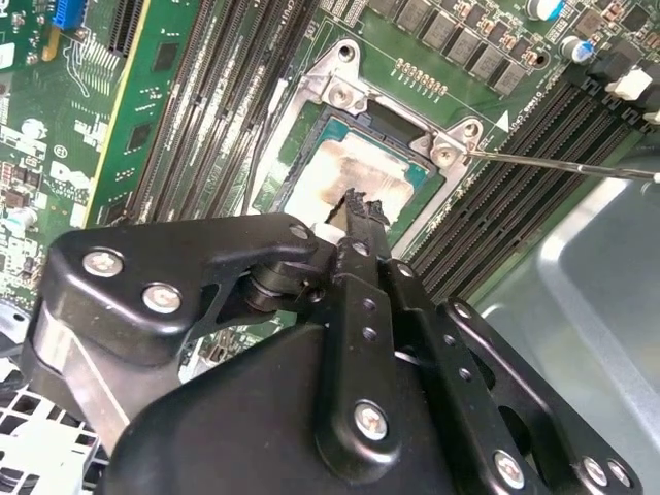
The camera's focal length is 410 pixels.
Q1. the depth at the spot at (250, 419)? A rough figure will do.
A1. 6 cm

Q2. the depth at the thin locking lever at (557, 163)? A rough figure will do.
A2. 12 cm

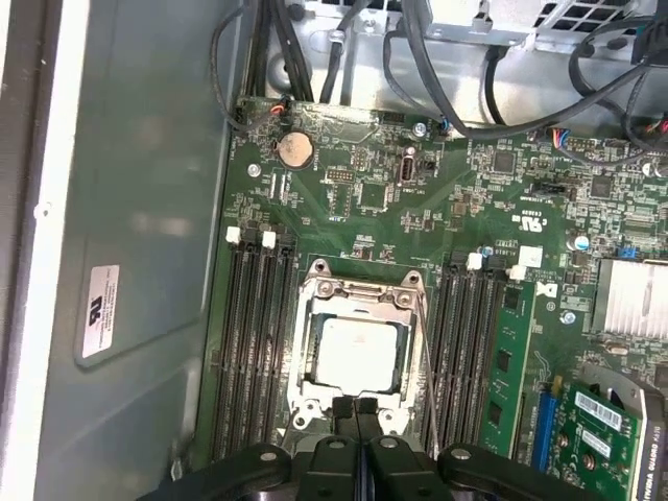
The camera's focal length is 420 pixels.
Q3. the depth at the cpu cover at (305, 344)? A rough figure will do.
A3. 24 cm

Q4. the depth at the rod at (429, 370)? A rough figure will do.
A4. 24 cm

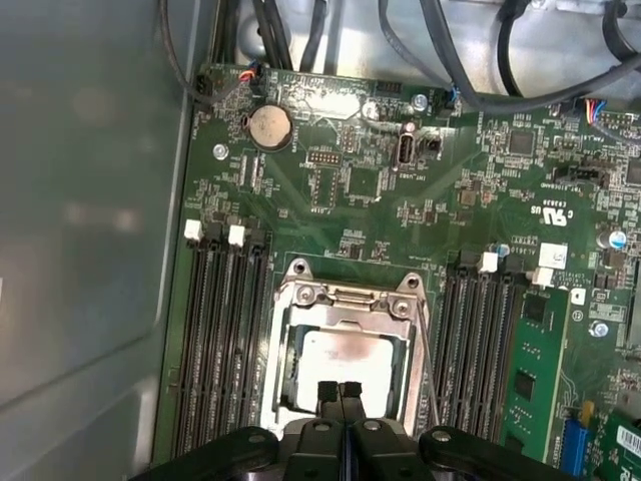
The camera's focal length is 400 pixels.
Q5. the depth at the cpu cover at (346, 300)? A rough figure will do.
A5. 19 cm

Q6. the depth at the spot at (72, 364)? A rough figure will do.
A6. 13 cm

